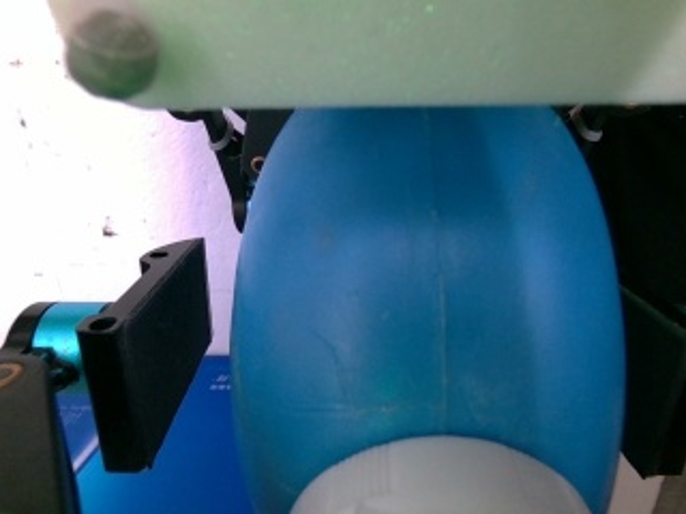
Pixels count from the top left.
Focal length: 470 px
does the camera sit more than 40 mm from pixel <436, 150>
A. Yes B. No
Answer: A
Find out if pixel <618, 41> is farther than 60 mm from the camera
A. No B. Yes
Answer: A
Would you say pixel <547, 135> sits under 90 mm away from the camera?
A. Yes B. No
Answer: A
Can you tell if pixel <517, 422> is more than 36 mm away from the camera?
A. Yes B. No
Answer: A
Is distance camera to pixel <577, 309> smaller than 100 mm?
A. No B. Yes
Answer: B
